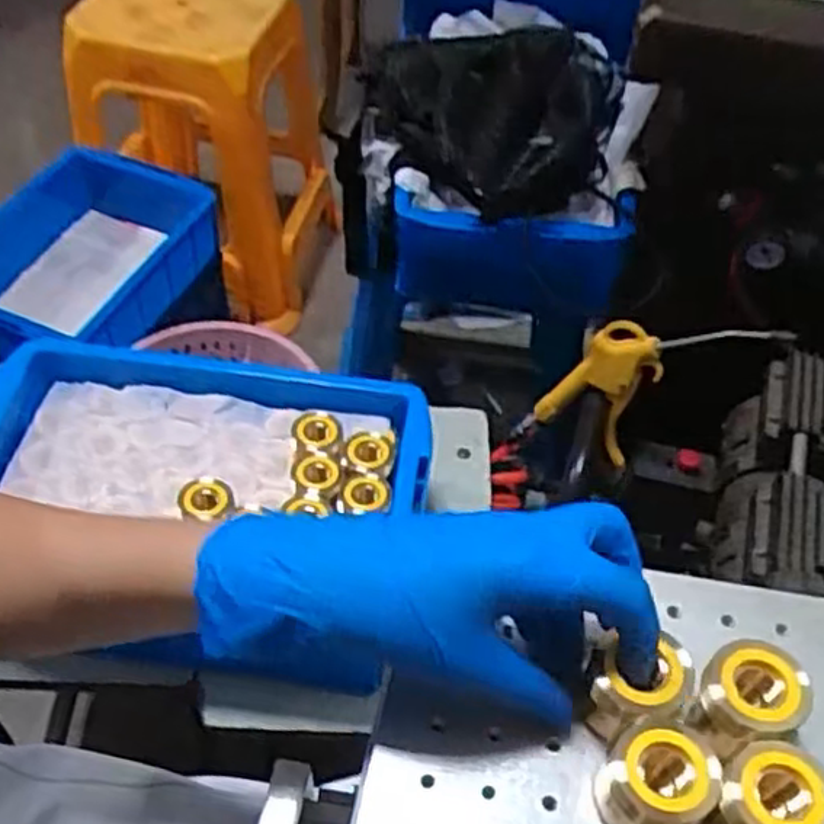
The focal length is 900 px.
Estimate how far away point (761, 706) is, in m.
0.35
